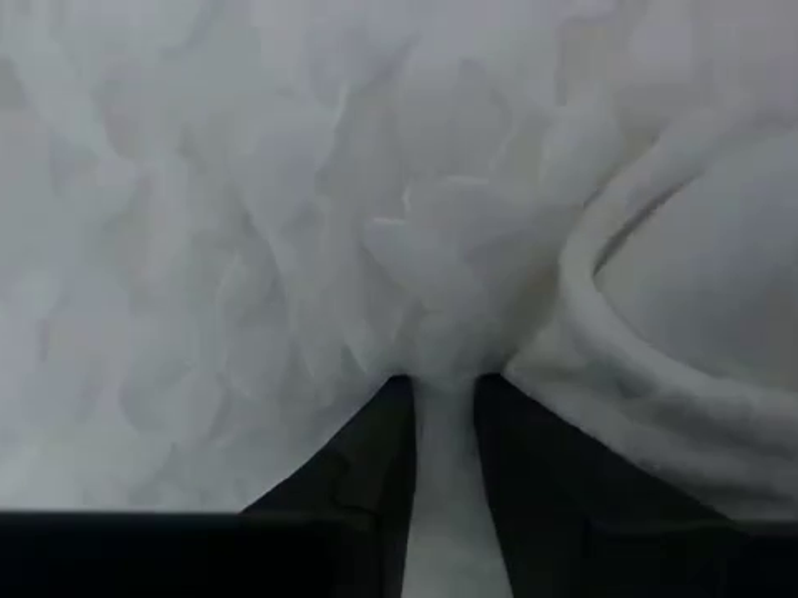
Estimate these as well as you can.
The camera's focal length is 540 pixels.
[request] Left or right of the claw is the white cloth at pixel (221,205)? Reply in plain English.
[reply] Confirmed: left.
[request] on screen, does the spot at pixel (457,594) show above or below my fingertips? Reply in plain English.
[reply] The spot at pixel (457,594) appears below the fingertips in the photo.
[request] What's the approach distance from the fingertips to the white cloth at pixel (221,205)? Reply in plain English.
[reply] 2.1 cm more.
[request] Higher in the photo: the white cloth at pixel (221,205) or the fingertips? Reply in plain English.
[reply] In the photo, the white cloth at pixel (221,205) appears higher than the fingertips.
